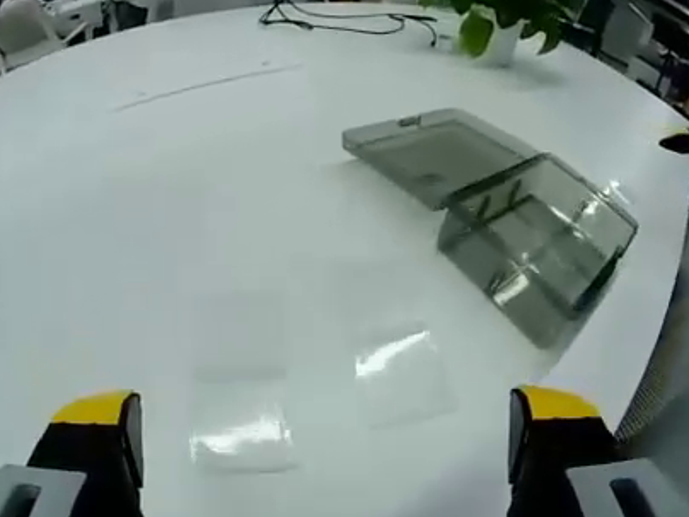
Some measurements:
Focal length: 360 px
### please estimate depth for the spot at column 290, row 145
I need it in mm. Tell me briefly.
About 331 mm.

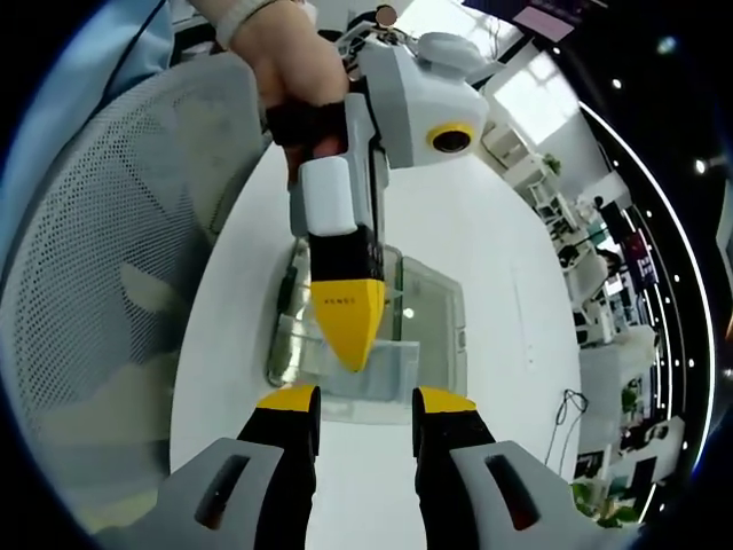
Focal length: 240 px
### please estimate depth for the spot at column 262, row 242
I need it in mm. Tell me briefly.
About 243 mm.

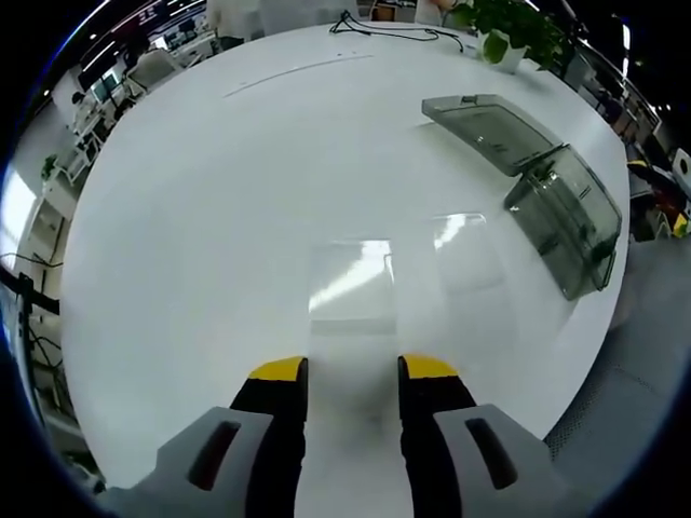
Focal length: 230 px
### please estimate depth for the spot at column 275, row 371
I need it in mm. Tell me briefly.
About 91 mm.

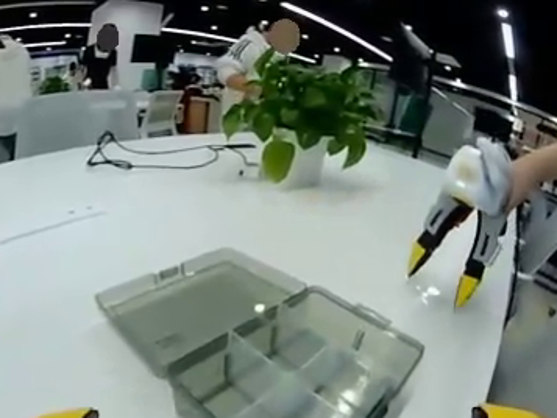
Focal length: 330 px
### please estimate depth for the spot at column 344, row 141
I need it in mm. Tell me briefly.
About 703 mm.

